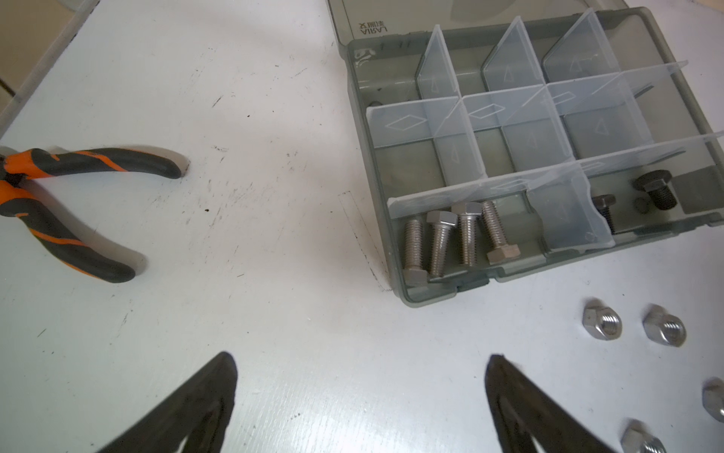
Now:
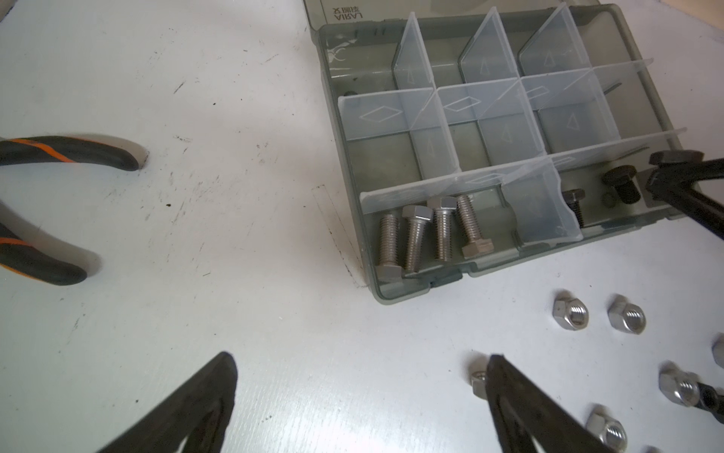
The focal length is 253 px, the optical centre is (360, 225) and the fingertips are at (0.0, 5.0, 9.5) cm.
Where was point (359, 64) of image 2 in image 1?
[383, 75]
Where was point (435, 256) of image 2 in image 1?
[460, 261]
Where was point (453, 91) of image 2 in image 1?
[477, 99]
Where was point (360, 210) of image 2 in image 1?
[388, 215]
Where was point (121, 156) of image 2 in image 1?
[167, 165]
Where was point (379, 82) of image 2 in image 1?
[402, 91]
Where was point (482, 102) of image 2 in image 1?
[507, 108]
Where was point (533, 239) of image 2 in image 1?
[560, 245]
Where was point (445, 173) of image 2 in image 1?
[470, 179]
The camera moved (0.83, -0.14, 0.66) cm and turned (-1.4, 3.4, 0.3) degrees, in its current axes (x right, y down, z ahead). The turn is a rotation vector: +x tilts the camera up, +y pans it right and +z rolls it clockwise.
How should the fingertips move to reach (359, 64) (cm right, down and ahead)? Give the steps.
In image 1: (383, 75)
Lens distortion: small
Without the rotation = (383, 75) rotated by (1.4, -3.4, -0.3) degrees = (367, 67)
Shift in x = 367 - 359 = 8 px, too small to triangulate
Estimated depth ≈ 23.3 cm
Right of the camera ≈ -0.1 cm
Down from the camera ≈ -13.9 cm
From the fingertips = (right, down, depth) - fingertips = (-0.1, -13.9, 23.3) - (0.0, 5.0, 9.5) = (-0.1, -18.9, 13.8) cm
Is that point where the fingertips would close? no
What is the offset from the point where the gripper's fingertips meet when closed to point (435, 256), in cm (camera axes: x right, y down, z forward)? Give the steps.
In image 1: (460, 261)
Lens distortion: small
Without the rotation = (460, 261) rotated by (1.4, -3.4, -0.3) degrees = (443, 254)
Shift in x = 443 - 435 = 8 px, too small to triangulate
Estimated depth ≈ 21.1 cm
Right of the camera ≈ 6.2 cm
Down from the camera ≈ 2.4 cm
From the fingertips = (right, down, depth) - fingertips = (6.2, 2.4, 21.1) - (0.0, 5.0, 9.5) = (6.2, -2.6, 11.6) cm
Is that point where the fingertips would close? no
